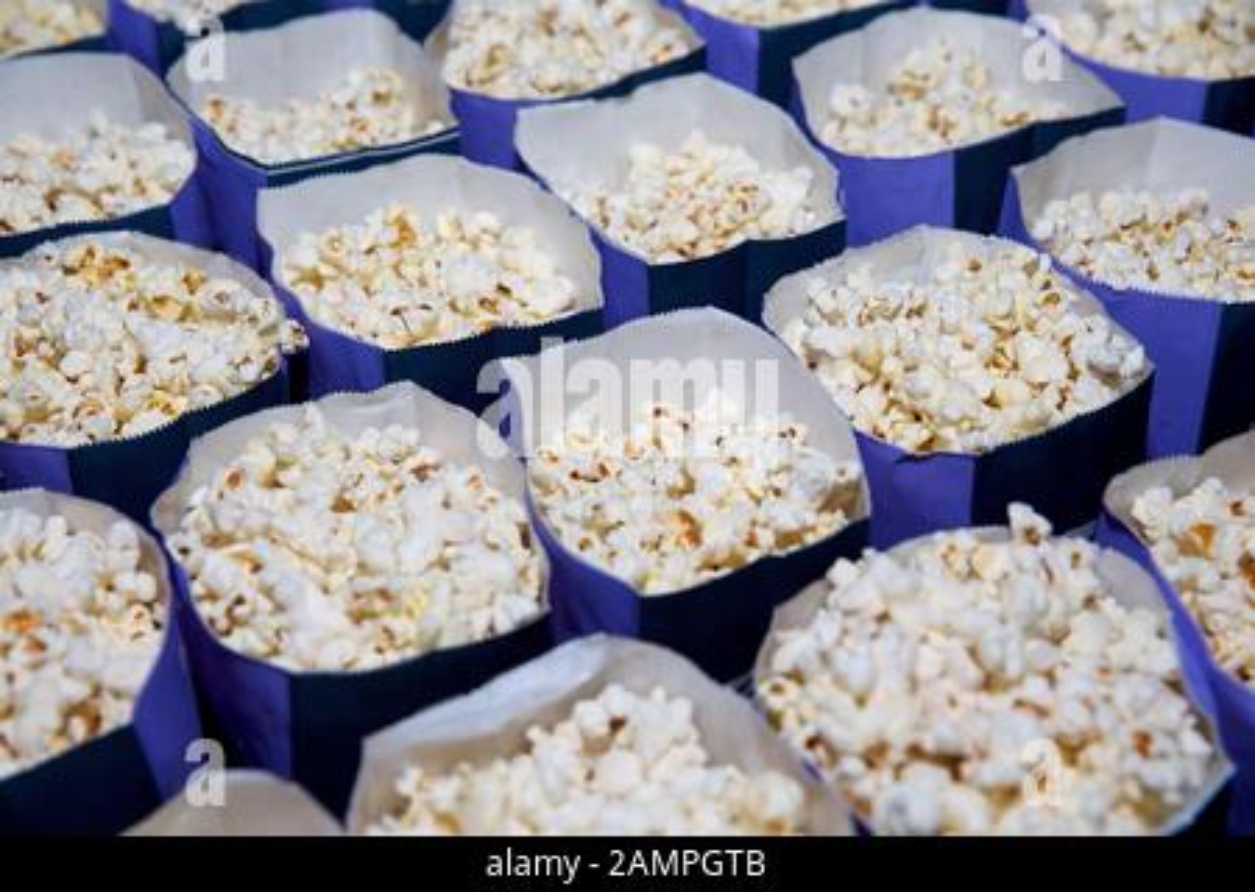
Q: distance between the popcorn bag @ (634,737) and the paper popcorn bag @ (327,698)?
8.4 cm

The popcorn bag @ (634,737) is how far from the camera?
61.9 cm

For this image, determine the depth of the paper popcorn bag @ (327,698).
62.3 cm

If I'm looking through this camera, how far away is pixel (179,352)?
73.9 cm

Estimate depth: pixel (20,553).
66.7 cm

